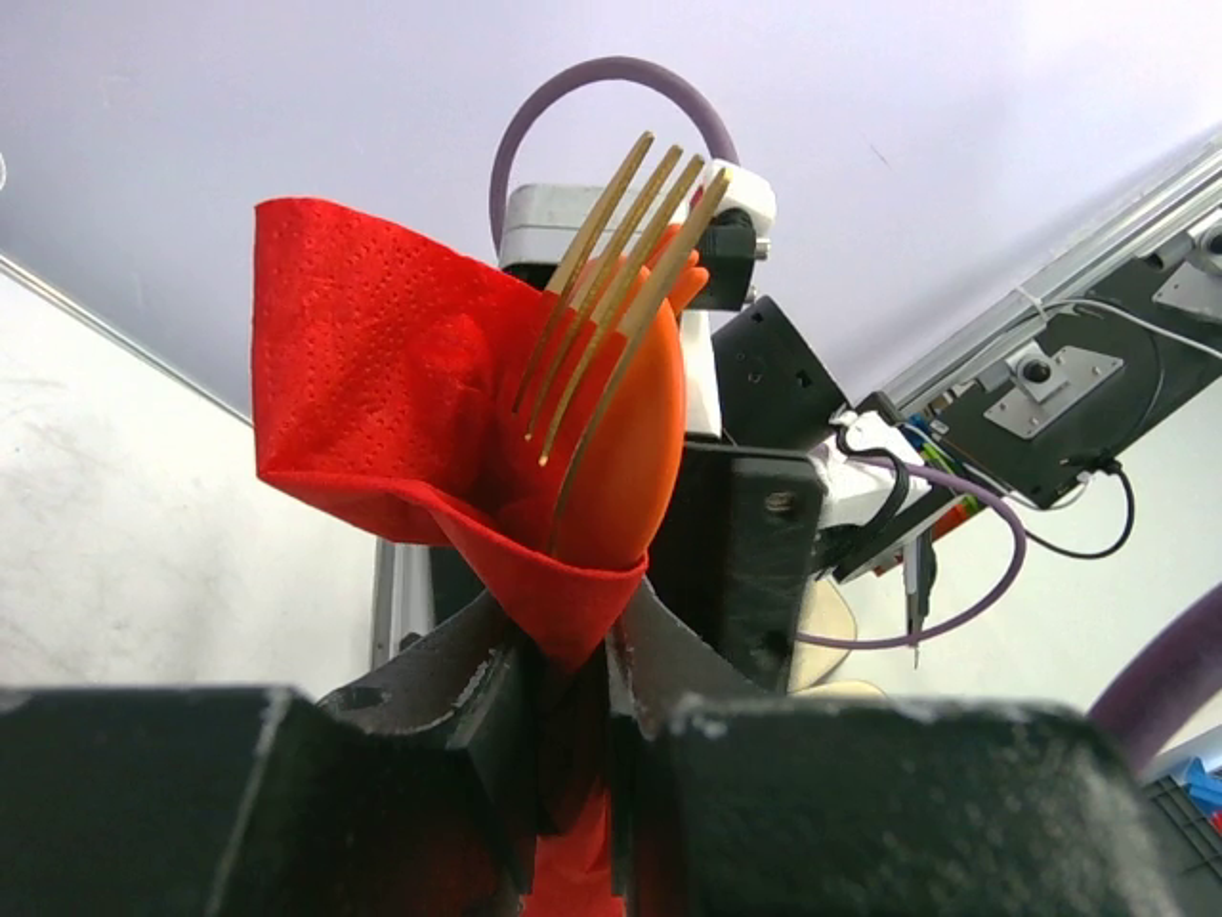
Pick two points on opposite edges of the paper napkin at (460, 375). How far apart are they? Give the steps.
Actual span ≈ 4.3 cm
Edges: (364, 528), (519, 283)
Span in pixels = √((519 − 364)² + (528 − 283)²) = 290 px
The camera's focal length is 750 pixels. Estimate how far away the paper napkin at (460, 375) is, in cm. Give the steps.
Distance = focal length × actual span ÷ span in pixels = 750 × 4.3 ÷ 290 = 11.1 cm
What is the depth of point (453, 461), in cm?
11.0
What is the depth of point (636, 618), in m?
0.101
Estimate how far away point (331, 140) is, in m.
0.570
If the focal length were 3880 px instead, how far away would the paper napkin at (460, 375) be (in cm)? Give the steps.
Distance = focal length × actual span ÷ span in pixels = 3880 × 4.3 ÷ 290 = 57.5 cm
